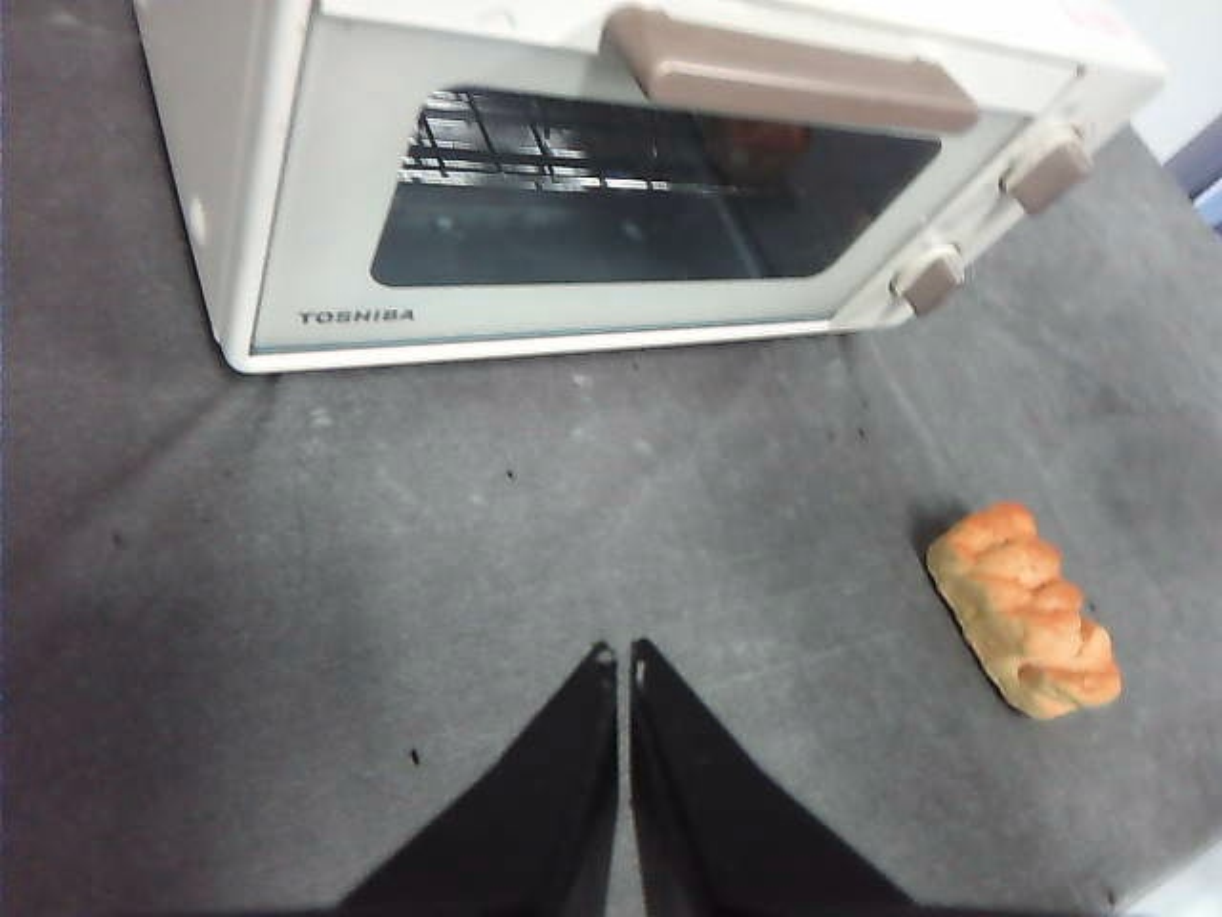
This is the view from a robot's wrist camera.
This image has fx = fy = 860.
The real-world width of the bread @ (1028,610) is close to 2.2 inches.
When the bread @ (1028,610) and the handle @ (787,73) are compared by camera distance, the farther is the bread.
